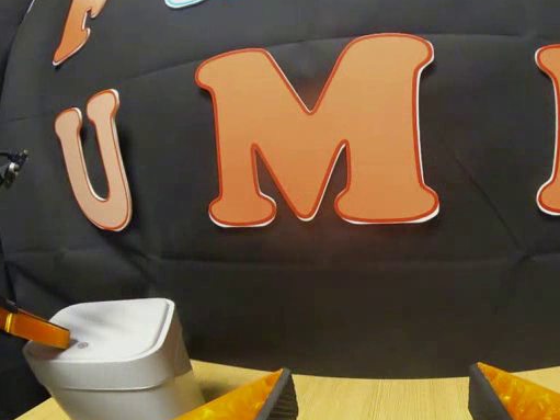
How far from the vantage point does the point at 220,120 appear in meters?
0.64

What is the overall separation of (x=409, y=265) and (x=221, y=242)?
0.37m

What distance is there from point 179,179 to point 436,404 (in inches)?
29.71

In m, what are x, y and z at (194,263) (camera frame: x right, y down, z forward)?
(-0.189, 0.128, 0.748)

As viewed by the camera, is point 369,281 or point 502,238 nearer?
point 502,238

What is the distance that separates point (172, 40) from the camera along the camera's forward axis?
63.9cm

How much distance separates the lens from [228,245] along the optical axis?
0.71 m

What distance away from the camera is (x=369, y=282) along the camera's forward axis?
0.64 meters

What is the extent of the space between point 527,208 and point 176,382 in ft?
2.17

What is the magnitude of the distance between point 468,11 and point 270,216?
55.6cm

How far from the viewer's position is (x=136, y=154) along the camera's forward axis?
2.394ft

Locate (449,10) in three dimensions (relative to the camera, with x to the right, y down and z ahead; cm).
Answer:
(26.6, -40.1, 47.2)

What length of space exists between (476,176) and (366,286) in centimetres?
30.9

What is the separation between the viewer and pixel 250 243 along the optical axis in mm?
691

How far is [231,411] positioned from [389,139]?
53.7 cm

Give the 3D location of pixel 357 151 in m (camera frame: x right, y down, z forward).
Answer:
(0.129, -0.112, 0.580)

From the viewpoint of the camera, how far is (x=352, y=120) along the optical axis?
0.57 metres

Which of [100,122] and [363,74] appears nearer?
[363,74]

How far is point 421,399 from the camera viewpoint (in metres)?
0.62

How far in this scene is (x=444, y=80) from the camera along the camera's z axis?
509 millimetres

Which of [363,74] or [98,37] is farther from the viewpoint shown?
[98,37]
